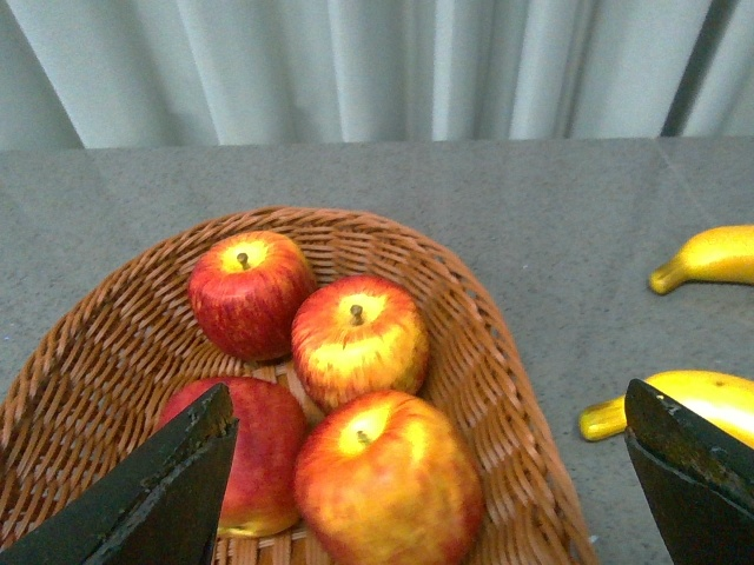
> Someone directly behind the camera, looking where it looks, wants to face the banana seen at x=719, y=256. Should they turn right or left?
Right.
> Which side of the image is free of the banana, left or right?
Left.
